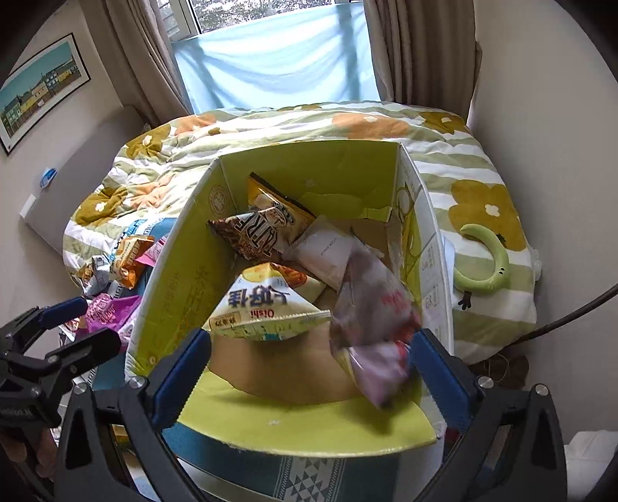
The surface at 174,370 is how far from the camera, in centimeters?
7.4 cm
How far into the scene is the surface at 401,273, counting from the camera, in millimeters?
253 mm
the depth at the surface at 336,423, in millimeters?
148 mm
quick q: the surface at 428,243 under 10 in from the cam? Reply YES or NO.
YES
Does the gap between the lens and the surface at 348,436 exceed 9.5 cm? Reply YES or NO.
YES
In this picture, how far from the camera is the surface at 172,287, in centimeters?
20.8 cm
